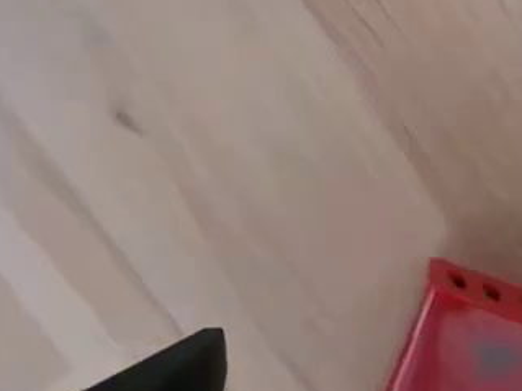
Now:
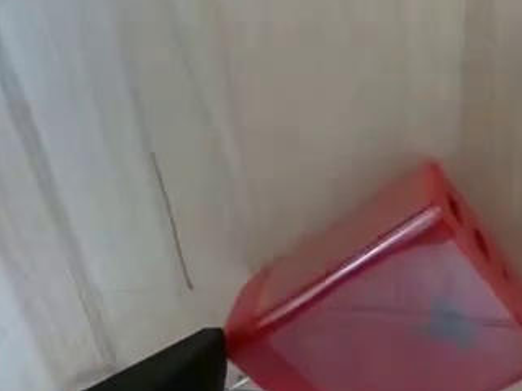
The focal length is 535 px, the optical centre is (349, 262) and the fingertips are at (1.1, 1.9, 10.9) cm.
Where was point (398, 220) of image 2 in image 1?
[421, 306]
